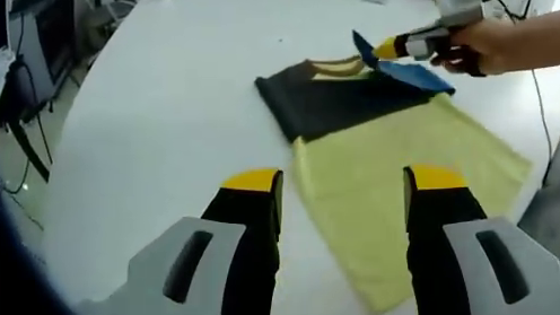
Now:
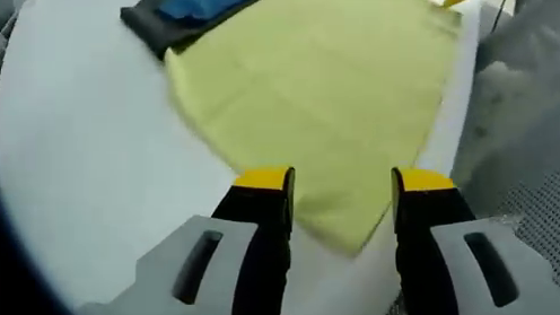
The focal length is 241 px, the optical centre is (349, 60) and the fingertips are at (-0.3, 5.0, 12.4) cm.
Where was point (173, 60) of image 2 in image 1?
[301, 148]
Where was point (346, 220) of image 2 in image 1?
[382, 291]
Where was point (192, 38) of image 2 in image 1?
[319, 134]
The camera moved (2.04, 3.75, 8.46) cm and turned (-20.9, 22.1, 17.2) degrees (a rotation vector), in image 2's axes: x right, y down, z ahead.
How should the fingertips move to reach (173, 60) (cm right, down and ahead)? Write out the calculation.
Match in image 1: (301, 148)
Lens distortion: too large to triangulate
Depth by eye ≈ 18.5 cm
Right of the camera ≈ -16.8 cm
Down from the camera ≈ 0.0 cm
From the fingertips = (right, down, depth) - fingertips = (-16.8, 0.0, 18.5) - (-0.3, 5.0, 12.4) = (-16.5, -5.0, 6.1) cm
Between the fingers? no
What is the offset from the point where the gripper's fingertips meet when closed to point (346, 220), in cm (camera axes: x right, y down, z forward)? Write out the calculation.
Match in image 1: (382, 291)
Lens distortion: too large to triangulate
Depth by eye ≈ 13.4 cm
Right of the camera ≈ -0.2 cm
Down from the camera ≈ 10.7 cm
From the fingertips = (right, down, depth) - fingertips = (-0.2, 10.7, 13.4) - (-0.3, 5.0, 12.4) = (0.1, 5.7, 1.0) cm
Between the fingers? no
